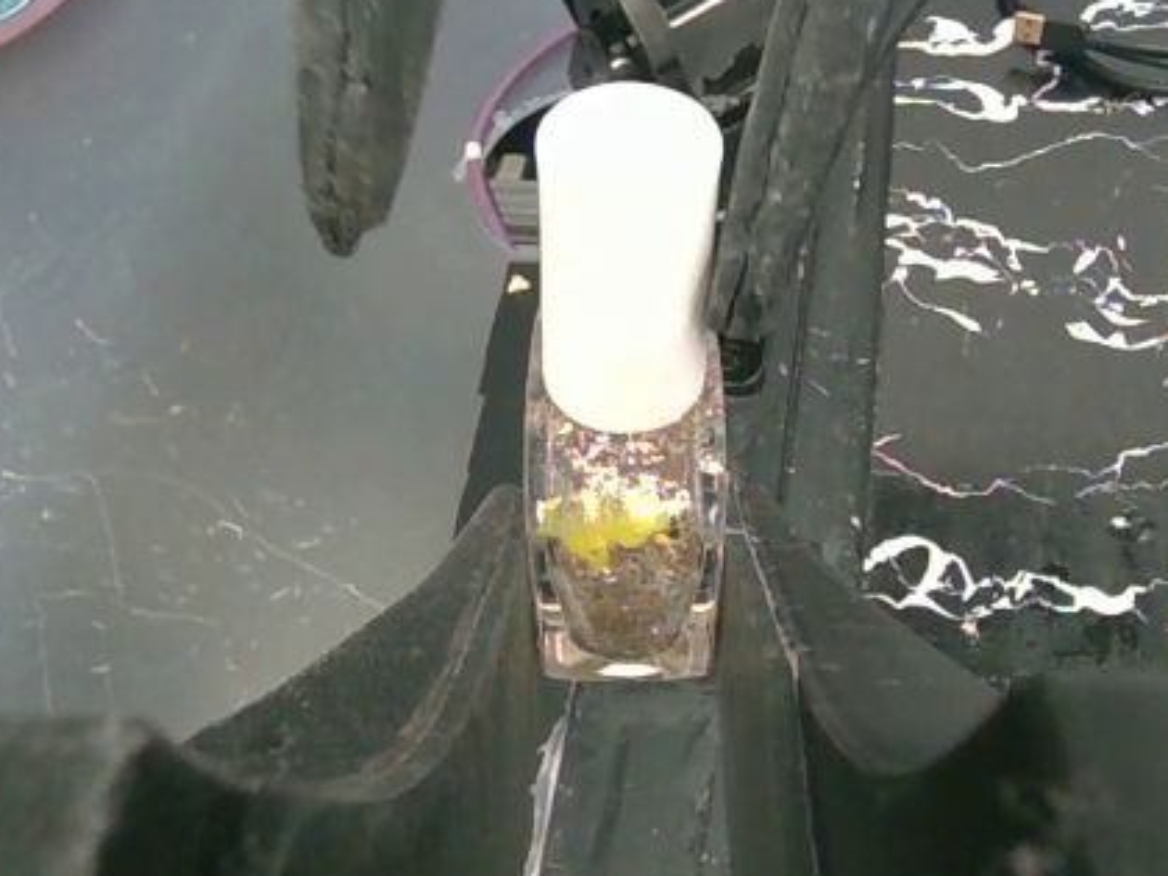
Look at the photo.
the white cap at pixel (627, 146) range from camera (inches): 3.8
object width the white cap at pixel (627, 146) (inches): 0.6
